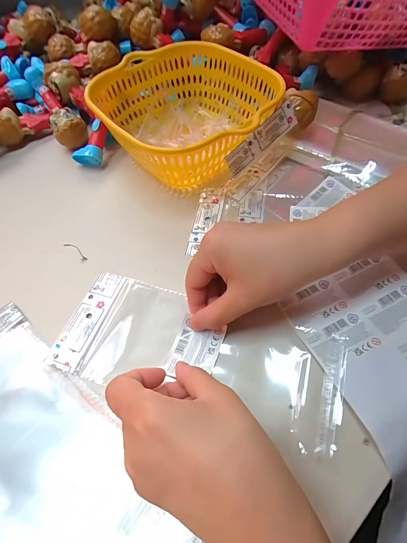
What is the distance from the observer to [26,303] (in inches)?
11.50

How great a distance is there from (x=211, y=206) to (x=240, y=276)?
0.494 ft

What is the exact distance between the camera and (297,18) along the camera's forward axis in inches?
13.61

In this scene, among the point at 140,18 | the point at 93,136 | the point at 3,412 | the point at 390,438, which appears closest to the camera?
the point at 390,438

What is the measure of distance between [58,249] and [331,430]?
30.9 centimetres

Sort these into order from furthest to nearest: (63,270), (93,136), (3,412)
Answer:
(93,136), (63,270), (3,412)

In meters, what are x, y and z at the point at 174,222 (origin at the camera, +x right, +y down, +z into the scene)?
(-0.032, -0.055, 0.338)

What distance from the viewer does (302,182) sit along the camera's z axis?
36.9 centimetres

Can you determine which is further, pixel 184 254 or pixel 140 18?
pixel 140 18

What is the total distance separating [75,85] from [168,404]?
43.5cm

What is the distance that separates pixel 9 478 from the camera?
0.711 feet

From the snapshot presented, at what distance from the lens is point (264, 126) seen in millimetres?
331

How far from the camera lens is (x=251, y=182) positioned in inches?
14.30

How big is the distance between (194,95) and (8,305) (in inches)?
14.59

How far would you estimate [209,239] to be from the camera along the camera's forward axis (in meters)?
0.230

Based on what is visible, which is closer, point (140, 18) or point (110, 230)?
point (110, 230)

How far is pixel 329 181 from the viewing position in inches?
13.65

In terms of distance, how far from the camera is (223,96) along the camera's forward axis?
0.416 metres

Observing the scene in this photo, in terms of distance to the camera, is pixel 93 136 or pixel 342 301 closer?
pixel 342 301

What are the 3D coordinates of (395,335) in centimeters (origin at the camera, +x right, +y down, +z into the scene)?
(16.3, 5.4, 25.4)

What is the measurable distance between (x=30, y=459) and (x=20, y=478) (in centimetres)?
1.3

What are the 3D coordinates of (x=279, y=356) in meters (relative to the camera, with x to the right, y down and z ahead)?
(0.064, 0.072, 0.254)

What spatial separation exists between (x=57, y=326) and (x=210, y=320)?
5.64 inches
